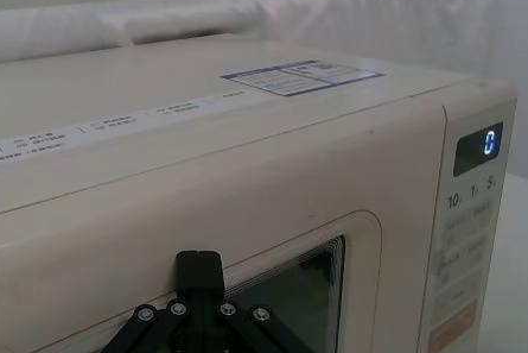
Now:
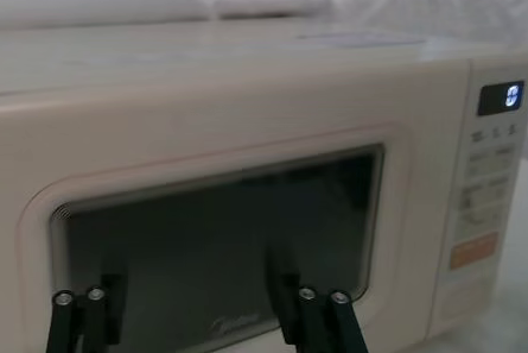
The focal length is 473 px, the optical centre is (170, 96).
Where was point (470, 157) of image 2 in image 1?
[447, 226]
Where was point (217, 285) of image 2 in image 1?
out of view
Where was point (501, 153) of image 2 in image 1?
[479, 212]
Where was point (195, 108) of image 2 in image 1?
[47, 275]
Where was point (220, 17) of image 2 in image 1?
[133, 42]
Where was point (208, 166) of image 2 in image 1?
[85, 349]
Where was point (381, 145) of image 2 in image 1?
[343, 237]
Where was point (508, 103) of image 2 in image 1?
[486, 152]
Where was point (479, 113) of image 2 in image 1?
[456, 172]
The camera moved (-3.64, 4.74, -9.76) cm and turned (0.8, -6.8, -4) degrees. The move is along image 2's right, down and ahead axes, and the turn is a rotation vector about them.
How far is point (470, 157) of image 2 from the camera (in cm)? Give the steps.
In image 1: (447, 226)
Lens distortion: small
With the camera's turn undone = (447, 226) rotated by (-0.8, 6.8, 4) degrees = (519, 267)
Shift in y = 267 - 157 = 110 px
Pixels from centre = 267 - 96 = 171 px
Depth = (focal length * move down - pixels from centre * move ahead) / shift = (473 * 4.74 - 171 * (-9.76)) / 110 = (2242.02 - (-1668.96)) / 110 = 3910.98 / 110 = 35.6 cm
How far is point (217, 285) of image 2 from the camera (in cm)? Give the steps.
In image 1: out of view, so can't triangulate
Estimated depth: about 29.2 cm
